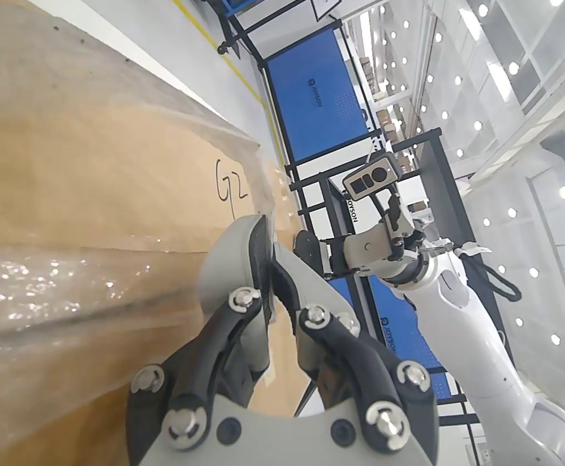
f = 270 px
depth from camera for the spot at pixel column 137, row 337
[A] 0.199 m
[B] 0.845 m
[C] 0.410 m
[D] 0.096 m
[D] 0.096 m
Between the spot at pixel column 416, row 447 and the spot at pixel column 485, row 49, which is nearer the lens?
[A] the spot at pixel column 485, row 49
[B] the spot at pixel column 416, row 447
[B] the spot at pixel column 416, row 447
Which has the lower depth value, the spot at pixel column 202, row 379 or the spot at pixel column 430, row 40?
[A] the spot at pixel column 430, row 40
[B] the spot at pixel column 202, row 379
[B] the spot at pixel column 202, row 379
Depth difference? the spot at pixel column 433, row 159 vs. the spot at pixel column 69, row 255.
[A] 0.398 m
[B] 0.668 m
[B] 0.668 m
